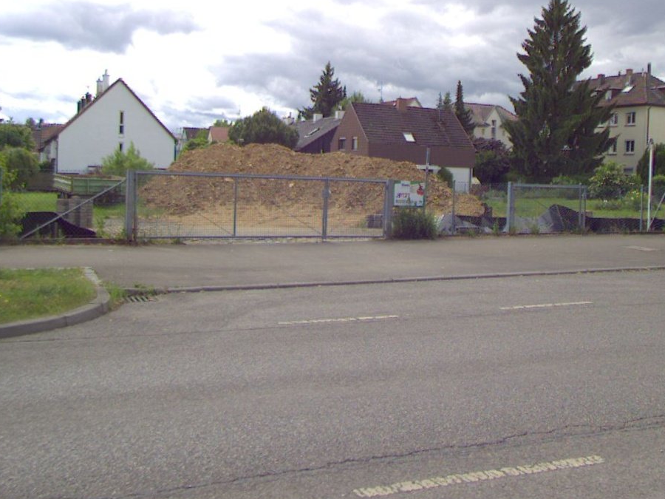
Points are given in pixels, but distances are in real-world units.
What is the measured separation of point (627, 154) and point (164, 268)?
2871 inches

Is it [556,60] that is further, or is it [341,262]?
[556,60]

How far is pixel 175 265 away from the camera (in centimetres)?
1140

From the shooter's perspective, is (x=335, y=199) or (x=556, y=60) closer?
(x=335, y=199)

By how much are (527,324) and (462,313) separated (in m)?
0.82

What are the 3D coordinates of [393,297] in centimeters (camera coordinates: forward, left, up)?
(954, -80, -59)

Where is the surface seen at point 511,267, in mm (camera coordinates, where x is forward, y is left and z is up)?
(12411, -3043, -277)

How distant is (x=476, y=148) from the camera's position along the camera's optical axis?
259ft

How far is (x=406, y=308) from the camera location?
8739 millimetres

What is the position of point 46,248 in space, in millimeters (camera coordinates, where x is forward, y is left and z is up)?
(12237, 4768, 31)

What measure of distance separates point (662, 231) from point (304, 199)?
13.6 meters

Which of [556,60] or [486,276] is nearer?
[486,276]

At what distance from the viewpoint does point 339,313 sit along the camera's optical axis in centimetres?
837

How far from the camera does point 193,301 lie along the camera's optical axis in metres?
8.93

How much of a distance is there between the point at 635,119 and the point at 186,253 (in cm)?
7142

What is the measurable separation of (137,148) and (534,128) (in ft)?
127

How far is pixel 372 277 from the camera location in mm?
11252

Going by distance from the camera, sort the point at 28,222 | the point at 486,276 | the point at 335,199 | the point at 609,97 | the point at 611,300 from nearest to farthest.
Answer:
1. the point at 611,300
2. the point at 486,276
3. the point at 28,222
4. the point at 335,199
5. the point at 609,97

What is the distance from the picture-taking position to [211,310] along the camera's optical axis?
8.44 meters

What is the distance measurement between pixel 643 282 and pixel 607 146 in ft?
236

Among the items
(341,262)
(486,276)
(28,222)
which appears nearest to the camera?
(486,276)

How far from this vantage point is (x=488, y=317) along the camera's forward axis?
27.3 ft

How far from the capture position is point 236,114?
79075mm
